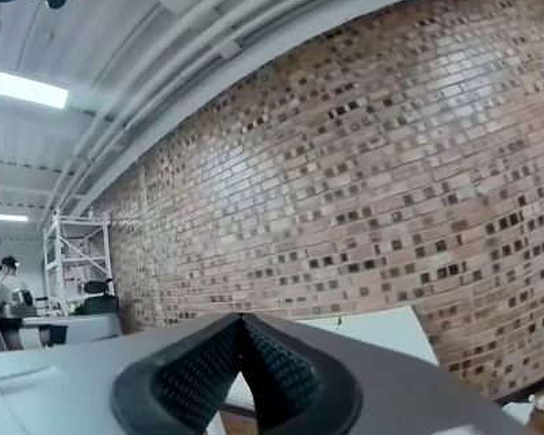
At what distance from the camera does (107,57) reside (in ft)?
3.769

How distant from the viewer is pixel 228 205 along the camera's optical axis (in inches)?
50.59

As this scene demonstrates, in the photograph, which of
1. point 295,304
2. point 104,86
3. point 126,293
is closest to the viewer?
point 295,304

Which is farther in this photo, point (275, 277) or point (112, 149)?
point (112, 149)

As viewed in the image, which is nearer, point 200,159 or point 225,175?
point 225,175

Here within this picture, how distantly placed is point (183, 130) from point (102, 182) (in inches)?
68.91

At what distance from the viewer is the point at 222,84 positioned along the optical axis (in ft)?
4.488

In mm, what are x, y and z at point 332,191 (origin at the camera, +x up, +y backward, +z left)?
(129, -1022, -304)

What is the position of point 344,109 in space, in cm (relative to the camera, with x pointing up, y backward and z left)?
(57.1, -100.6, -39.6)

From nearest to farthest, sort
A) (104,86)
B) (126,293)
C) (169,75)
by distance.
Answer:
(169,75)
(104,86)
(126,293)

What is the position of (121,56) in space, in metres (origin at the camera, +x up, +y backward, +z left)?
(1.393, -1.179, 1.234)

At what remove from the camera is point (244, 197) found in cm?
123.6

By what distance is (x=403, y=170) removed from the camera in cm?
88.1

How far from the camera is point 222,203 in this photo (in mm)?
1302

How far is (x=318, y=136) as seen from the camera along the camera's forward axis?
1.062m

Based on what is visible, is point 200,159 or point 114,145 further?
point 114,145

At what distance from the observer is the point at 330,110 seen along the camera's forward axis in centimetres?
103.7

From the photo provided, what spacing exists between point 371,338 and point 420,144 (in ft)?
2.839

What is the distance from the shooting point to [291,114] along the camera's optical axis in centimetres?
113.2

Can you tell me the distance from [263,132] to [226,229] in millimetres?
653

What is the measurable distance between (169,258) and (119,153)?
1590 mm

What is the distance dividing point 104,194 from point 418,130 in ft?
10.403

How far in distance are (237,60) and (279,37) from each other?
360mm
